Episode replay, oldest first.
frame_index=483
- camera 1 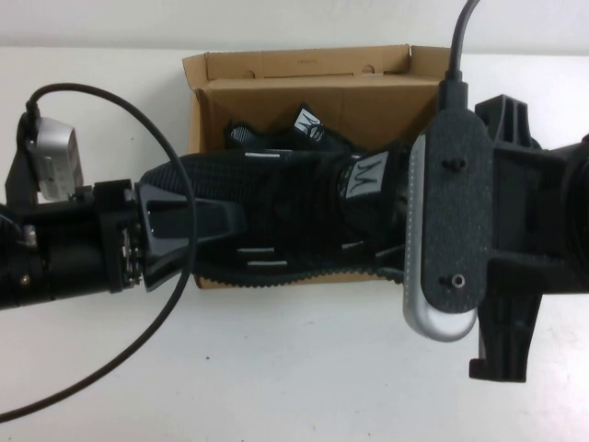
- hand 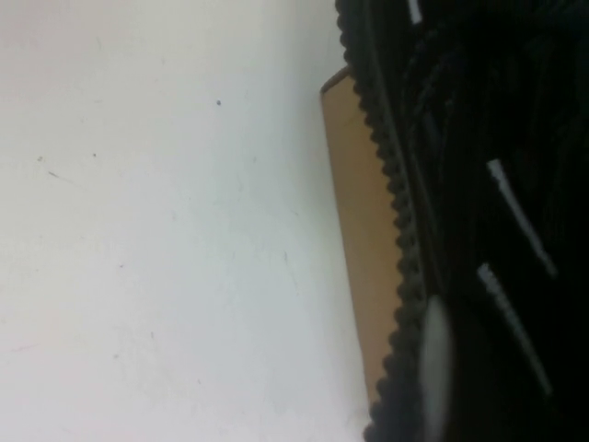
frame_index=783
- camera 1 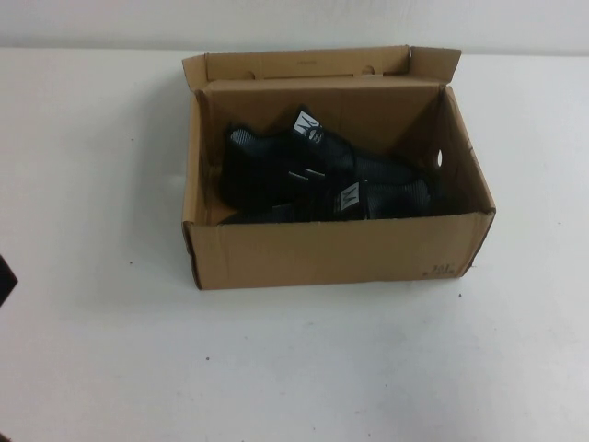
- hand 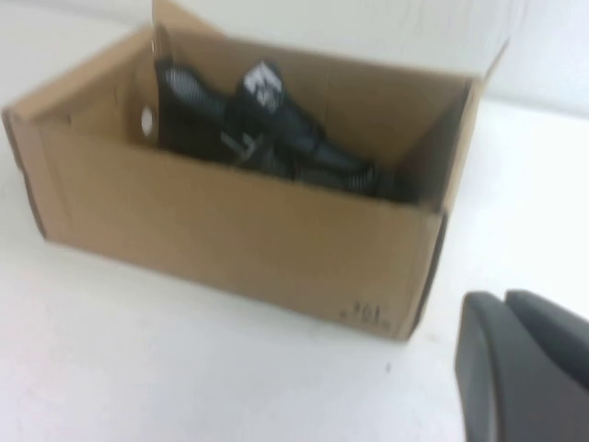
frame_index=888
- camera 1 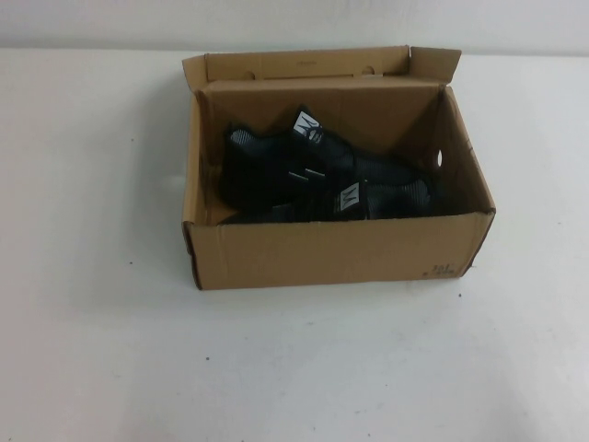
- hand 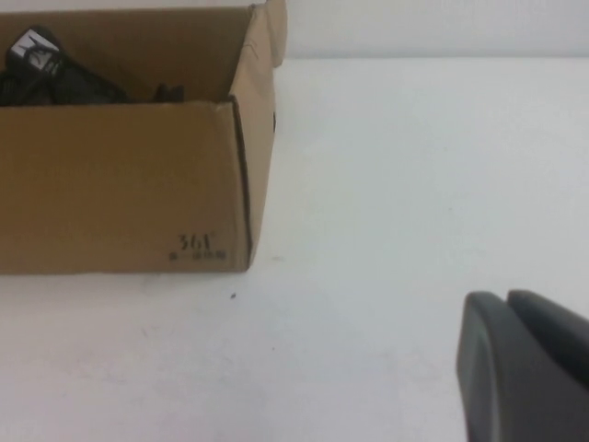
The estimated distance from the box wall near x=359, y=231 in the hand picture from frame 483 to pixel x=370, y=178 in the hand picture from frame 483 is 41 mm.
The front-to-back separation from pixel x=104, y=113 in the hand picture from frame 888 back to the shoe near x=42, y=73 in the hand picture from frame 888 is 146 mm.
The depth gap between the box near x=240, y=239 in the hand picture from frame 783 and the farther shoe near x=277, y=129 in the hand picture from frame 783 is 101 mm.
